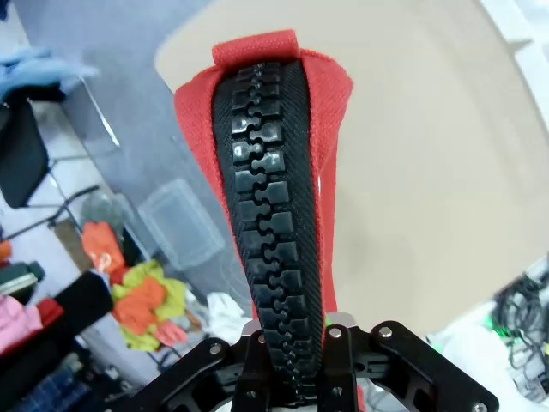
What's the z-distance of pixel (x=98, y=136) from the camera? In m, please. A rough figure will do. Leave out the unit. 1.37
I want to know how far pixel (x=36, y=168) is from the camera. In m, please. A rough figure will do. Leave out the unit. 1.03
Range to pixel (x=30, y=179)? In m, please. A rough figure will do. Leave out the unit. 1.05
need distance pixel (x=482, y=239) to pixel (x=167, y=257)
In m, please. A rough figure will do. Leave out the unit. 1.40
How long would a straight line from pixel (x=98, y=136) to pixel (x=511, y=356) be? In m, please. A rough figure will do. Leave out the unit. 1.83
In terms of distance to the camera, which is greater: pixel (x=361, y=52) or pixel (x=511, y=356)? pixel (x=511, y=356)
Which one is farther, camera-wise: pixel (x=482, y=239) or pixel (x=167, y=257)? pixel (x=167, y=257)
